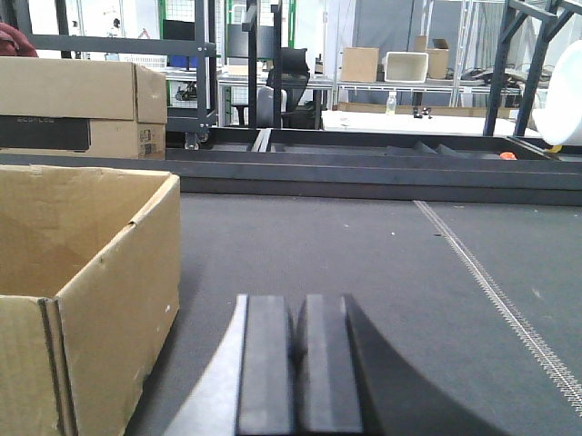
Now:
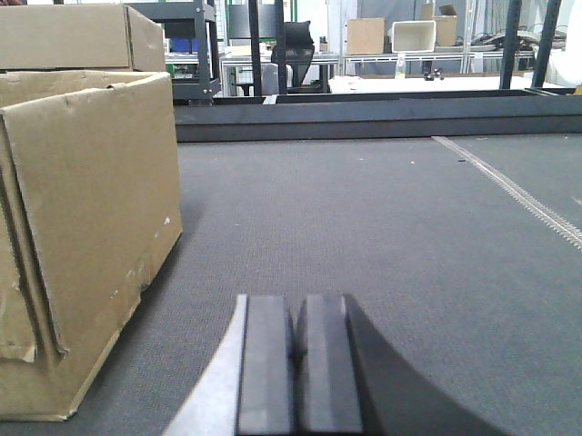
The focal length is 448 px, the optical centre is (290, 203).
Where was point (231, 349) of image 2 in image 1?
on the gripper
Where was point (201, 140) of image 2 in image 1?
[198, 191]
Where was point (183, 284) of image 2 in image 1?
[180, 374]
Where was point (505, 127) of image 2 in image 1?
[481, 195]
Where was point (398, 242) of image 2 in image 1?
hidden
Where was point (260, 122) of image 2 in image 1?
[254, 178]
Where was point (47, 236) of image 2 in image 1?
[81, 381]
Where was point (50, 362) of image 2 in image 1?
out of view
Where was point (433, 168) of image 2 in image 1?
[411, 242]
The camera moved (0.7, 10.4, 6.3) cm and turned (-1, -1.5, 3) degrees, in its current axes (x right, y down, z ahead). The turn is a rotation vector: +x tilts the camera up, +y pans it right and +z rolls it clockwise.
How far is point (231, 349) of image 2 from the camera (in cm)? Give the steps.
Same point in image 1: it moves with the camera, so can't triangulate
Depth ≈ 9.0 cm
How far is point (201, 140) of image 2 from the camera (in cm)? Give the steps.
Same point in image 1: (198, 191)
Lens distortion: small
Corrected for the turn = (198, 191) rotated by (1, 1.5, -3) degrees = (209, 188)
Parallax in y = 188 - 140 = 48 px
Pixels from centre = 188 - 203 = -15 px
Depth = (focal length * move down - pixels from centre * move ahead) / parallax = (448 * 10.4 - (-15) * 6.3) / 48 = (4659.2 - (-94.5)) / 48 = 4753.7 / 48 = 99.0 cm
